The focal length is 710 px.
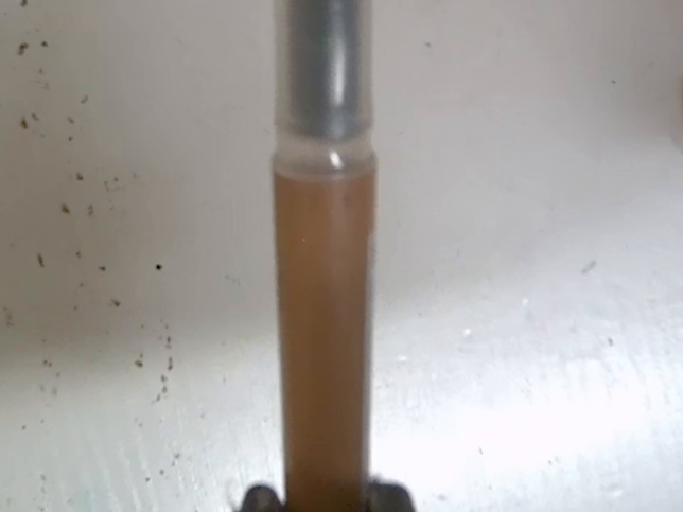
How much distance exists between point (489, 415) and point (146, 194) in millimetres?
94

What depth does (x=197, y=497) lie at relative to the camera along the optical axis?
0.573ft

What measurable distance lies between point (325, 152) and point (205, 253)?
3.44 inches

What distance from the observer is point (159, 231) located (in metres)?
0.164

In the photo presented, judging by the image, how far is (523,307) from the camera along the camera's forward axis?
0.173 meters

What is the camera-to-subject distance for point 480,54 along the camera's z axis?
0.161 meters

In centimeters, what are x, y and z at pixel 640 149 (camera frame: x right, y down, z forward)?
(7.1, -2.4, 16.8)

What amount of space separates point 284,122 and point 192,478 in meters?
0.113

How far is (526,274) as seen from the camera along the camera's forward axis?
0.171 meters

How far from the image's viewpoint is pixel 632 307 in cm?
17.5

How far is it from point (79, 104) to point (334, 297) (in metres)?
0.097

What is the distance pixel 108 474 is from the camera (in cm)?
17.2

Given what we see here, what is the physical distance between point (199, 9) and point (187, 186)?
0.126 feet

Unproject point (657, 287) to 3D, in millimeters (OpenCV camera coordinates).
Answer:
(75, 6, 174)

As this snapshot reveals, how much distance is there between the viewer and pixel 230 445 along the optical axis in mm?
173

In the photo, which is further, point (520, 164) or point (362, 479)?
point (520, 164)

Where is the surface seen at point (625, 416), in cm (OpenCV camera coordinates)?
(6.7, 3.4, 17.9)

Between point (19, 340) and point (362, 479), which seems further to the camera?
point (19, 340)

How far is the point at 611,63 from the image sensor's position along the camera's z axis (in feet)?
0.538

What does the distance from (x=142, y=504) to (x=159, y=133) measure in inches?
3.15
